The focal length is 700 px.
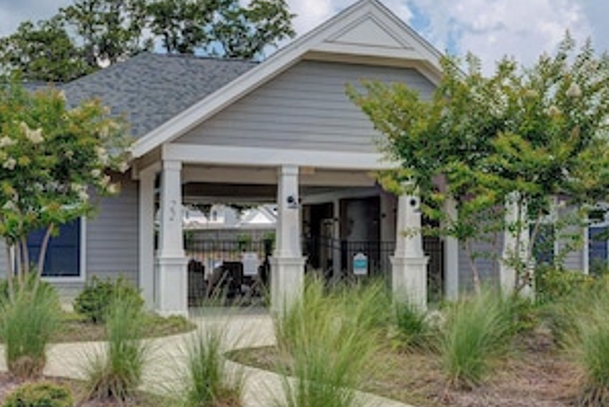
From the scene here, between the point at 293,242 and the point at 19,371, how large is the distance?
6.65 m

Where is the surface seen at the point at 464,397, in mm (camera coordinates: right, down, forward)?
(1350, 1650, 6099)

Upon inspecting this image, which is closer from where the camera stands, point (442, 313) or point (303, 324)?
point (303, 324)

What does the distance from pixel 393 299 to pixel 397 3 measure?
7.11m

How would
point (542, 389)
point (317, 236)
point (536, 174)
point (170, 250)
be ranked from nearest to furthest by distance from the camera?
point (542, 389), point (536, 174), point (170, 250), point (317, 236)

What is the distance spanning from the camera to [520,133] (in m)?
9.18

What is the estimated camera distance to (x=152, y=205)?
13396mm

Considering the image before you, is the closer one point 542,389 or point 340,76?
point 542,389

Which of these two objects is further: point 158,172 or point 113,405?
point 158,172

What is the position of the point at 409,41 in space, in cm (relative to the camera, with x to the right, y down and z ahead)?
(185, -287, 1281)

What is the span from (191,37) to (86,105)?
79.8 ft

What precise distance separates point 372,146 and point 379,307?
5.70 metres

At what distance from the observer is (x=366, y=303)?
670 centimetres

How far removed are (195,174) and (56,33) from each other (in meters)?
19.9

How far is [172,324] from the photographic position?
10.6 m

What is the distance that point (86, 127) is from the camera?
34.4ft

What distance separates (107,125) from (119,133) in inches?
30.3

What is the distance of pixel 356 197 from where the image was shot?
19.4 m

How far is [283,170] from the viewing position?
12432 mm

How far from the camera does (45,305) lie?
6.57 m

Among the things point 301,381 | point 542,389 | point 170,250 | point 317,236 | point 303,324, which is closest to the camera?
point 301,381

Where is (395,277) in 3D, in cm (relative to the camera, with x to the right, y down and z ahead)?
(163, 134, 1296)

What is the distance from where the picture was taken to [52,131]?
33.4 feet
